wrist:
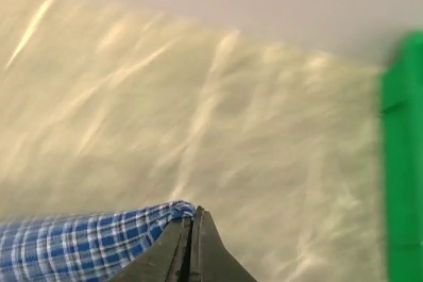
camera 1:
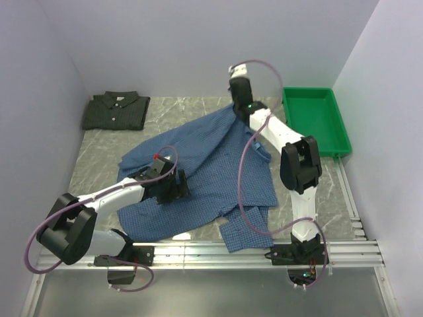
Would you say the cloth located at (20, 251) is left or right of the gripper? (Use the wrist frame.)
left
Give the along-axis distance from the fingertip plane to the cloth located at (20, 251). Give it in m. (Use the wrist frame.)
0.044
